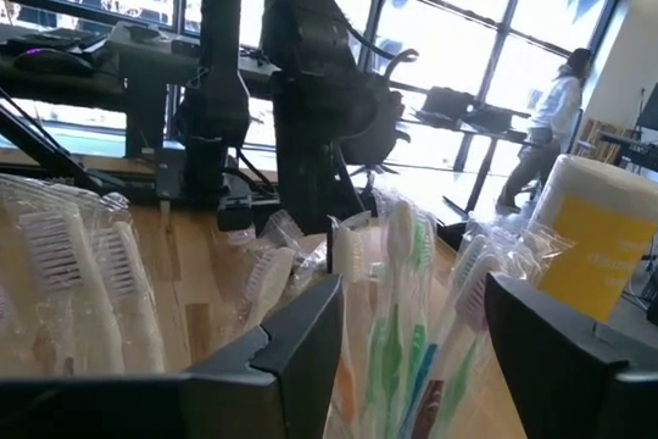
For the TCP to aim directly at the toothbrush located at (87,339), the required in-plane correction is 11.8 cm left and 3.5 cm down.
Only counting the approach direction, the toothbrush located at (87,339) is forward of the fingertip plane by 2.2 cm.
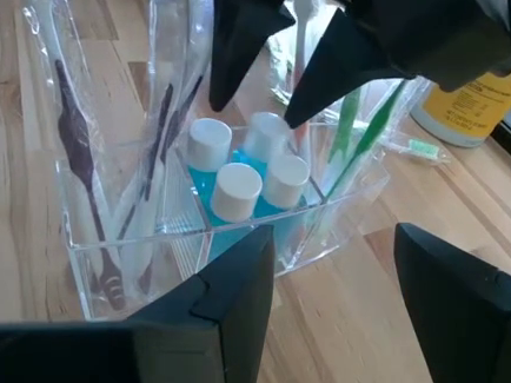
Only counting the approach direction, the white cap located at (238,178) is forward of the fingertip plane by 7.6 cm.
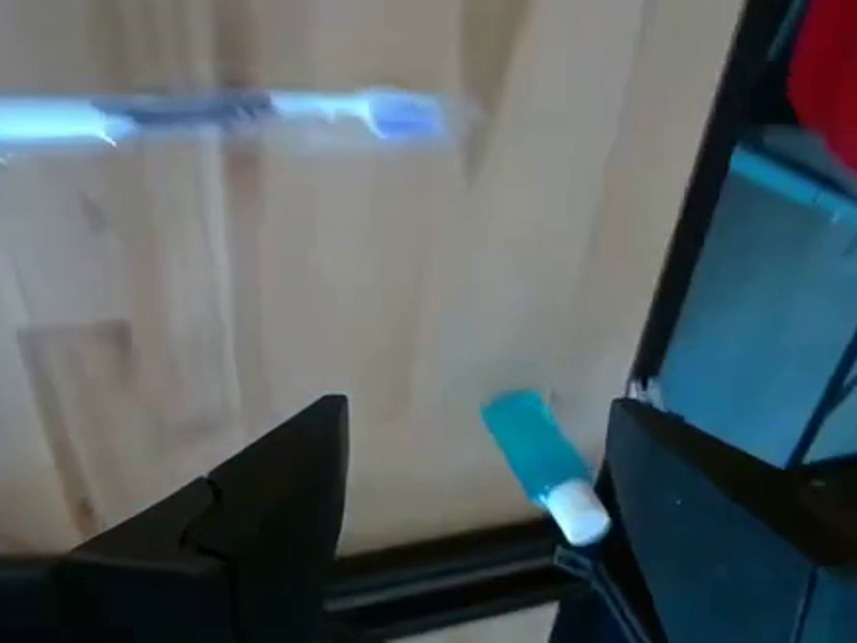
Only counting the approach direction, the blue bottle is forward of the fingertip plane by 18.0 cm.
